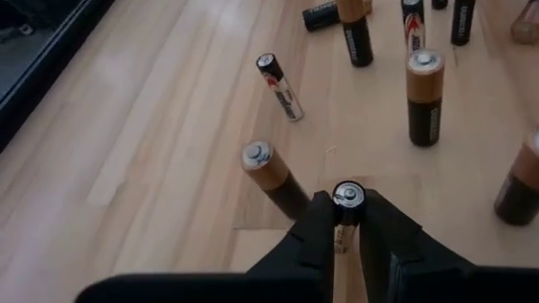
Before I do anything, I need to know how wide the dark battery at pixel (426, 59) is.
1.3 cm

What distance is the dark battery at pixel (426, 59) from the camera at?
11.1 cm

